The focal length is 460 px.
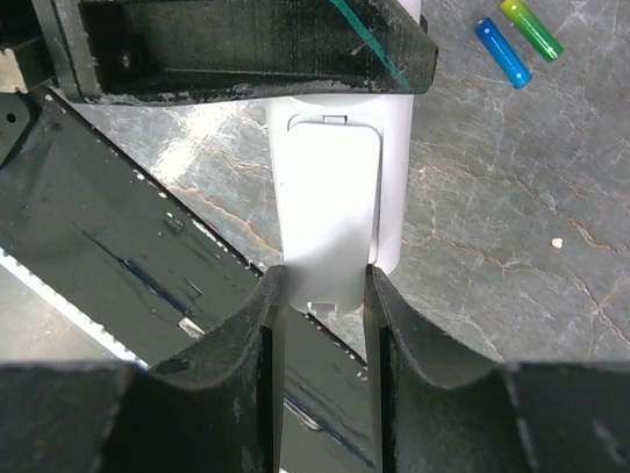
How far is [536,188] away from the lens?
274mm

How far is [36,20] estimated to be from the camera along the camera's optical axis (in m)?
0.10

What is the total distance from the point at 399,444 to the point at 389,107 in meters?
0.09

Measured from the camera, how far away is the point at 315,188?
0.452 ft

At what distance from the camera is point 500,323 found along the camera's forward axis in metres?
0.30

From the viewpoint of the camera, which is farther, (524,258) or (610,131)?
(524,258)

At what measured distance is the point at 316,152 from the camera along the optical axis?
13.3 cm

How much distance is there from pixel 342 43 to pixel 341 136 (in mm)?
29

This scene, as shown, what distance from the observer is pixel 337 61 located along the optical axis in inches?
4.29

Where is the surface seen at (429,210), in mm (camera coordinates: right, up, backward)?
(73, 16, -287)

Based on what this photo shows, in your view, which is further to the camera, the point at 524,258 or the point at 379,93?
the point at 524,258

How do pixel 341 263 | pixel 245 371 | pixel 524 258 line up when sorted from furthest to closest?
1. pixel 524 258
2. pixel 341 263
3. pixel 245 371

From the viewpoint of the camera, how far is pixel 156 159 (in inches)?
11.79

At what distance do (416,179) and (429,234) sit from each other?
3.7 centimetres

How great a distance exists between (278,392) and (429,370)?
47 millimetres

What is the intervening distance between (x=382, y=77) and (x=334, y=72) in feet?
0.04

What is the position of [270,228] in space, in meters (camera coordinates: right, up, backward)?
(-0.029, 0.006, -0.304)

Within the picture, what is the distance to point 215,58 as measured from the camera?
0.11m

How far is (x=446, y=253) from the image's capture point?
294mm

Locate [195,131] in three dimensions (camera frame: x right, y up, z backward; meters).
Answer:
(-0.076, 0.067, -0.290)

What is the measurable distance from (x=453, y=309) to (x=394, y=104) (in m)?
0.21

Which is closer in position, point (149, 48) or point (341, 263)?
point (149, 48)

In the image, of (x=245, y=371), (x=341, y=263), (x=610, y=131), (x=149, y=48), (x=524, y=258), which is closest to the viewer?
(x=245, y=371)
